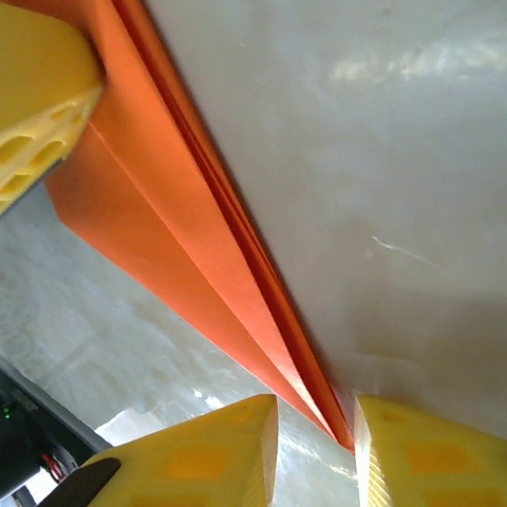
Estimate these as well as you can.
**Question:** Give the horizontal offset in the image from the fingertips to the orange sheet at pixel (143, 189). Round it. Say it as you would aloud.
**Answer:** Left: five centimetres

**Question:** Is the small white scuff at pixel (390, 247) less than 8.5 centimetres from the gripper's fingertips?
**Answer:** Yes

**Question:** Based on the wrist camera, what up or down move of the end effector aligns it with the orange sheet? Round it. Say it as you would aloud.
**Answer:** Up: four centimetres

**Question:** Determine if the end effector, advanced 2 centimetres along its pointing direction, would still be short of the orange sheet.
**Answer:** Yes

